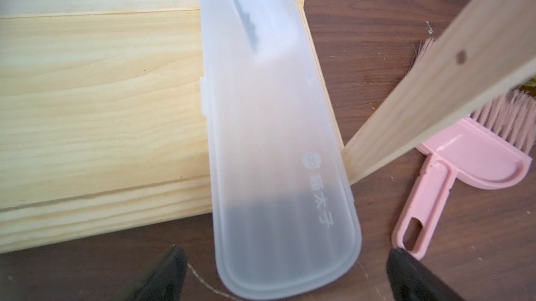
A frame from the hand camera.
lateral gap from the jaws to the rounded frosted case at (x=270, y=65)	Left by 1.2 cm.
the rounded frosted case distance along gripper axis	8.1 cm.
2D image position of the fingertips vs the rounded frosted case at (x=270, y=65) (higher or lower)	Lower.
